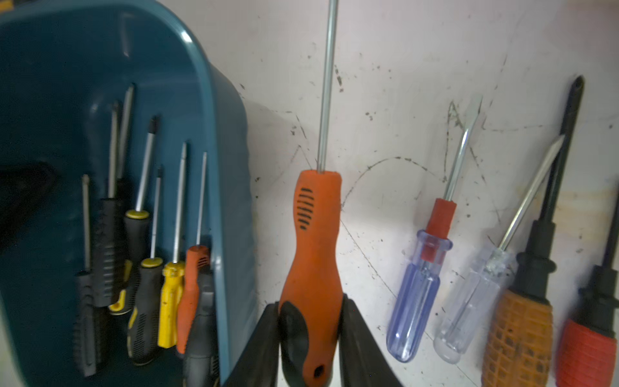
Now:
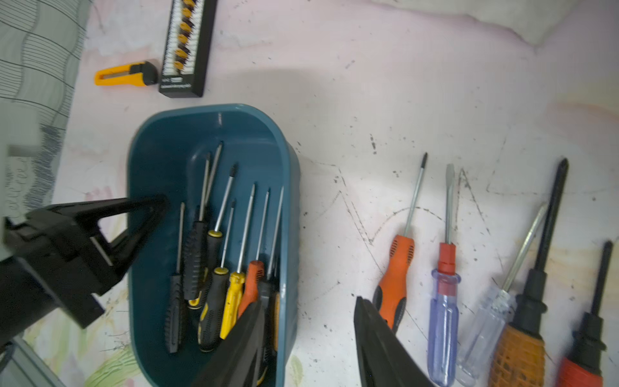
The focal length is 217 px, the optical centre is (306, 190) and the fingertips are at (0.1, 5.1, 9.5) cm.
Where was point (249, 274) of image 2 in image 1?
[188, 264]
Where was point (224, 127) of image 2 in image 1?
[134, 60]
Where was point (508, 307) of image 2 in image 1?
[505, 268]
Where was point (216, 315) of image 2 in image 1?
[150, 320]
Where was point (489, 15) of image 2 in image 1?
out of view
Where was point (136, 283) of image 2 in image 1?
[13, 292]
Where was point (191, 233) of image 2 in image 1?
[98, 217]
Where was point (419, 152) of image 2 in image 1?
[397, 84]
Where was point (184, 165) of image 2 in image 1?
[81, 121]
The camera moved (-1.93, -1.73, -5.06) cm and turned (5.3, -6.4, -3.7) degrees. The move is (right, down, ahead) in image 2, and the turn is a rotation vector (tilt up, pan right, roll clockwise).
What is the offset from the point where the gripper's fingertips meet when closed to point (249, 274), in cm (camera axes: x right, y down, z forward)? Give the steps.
Same point in image 1: (188, 264)
Lens distortion: small
Without the rotation = (188, 264) rotated by (-5.3, 6.4, 3.7) degrees = (209, 275)
Disparity in x = 209 - 249 = -40 px
Pixels from centre = 209 - 306 = -97 px
Depth = (focal length · move right - pixels from centre · move ahead) / disparity = (217 · (-1.93) - (-97) · (-5.06)) / (-40) = (-418.81 - 490.82) / (-40) = -909.63 / (-40) = 22.7 cm
Right of the camera ≈ -6.0 cm
Down from the camera ≈ 8.3 cm
Offset = (right, down, depth) - fingertips = (-6.0, 8.3, 22.7) - (0.1, 5.1, 9.5) = (-6.1, 3.2, 13.2) cm
Would the fingertips close on that exact spot? no
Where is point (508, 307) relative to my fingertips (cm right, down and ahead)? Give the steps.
Same point in image 1: (505, 268)
Lens distortion: small
Without the rotation = (505, 268) rotated by (-5.3, 6.4, 3.7) degrees = (559, 319)
Disparity in x = 559 - 508 = 51 px
Pixels from centre = 559 - 306 = 253 px
Depth = (focal length · move right - pixels from centre · move ahead) / disparity = (217 · (-1.93) - 253 · (-5.06)) / 51 = (-418.81 - (-1280.18)) / 51 = 861.37 / 51 = 16.9 cm
Right of the camera ≈ 15.8 cm
Down from the camera ≈ 8.5 cm
Offset = (right, down, depth) - fingertips = (15.8, 8.5, 16.9) - (0.1, 5.1, 9.5) = (15.7, 3.4, 7.4) cm
Would the fingertips close on that exact spot? no
